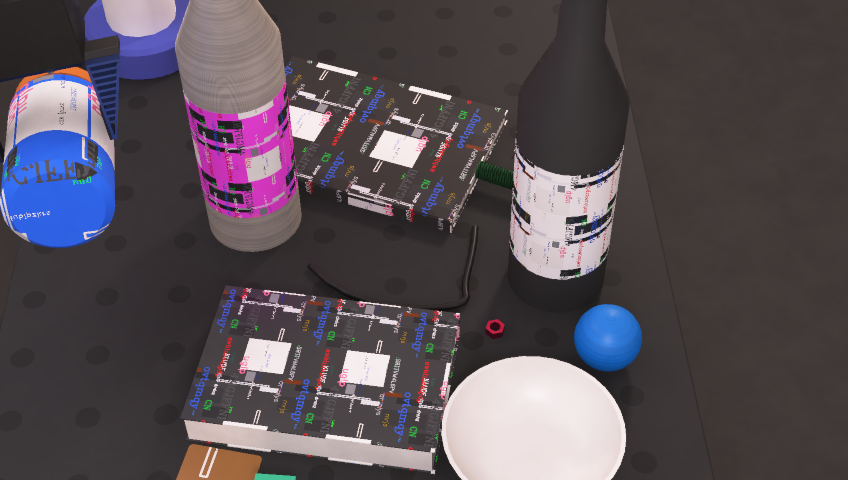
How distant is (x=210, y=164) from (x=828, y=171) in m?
1.248

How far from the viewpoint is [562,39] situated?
830mm

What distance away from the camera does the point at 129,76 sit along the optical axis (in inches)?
46.15

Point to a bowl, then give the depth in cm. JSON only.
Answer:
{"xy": [533, 423], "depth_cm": 92.1}

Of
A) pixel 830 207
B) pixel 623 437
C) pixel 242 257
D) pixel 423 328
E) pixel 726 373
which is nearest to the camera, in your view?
pixel 623 437

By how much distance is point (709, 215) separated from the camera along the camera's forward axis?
1893mm

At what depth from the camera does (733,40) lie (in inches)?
85.02

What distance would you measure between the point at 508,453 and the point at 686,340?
0.886 m

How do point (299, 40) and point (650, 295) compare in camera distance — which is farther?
point (299, 40)

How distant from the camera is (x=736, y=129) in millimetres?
2015

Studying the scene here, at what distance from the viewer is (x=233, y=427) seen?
0.898 m

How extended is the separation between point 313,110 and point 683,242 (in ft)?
2.871

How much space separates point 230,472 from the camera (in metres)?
0.900

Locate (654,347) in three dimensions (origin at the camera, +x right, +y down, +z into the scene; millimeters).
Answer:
(174, 81, 970)

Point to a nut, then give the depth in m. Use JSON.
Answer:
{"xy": [495, 325], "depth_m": 0.982}

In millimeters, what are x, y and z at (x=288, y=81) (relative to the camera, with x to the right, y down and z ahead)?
(-122, -142, 1156)

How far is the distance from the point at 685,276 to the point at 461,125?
79.1 cm

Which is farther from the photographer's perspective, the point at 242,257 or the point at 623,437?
the point at 242,257

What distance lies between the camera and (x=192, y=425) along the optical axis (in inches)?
35.61
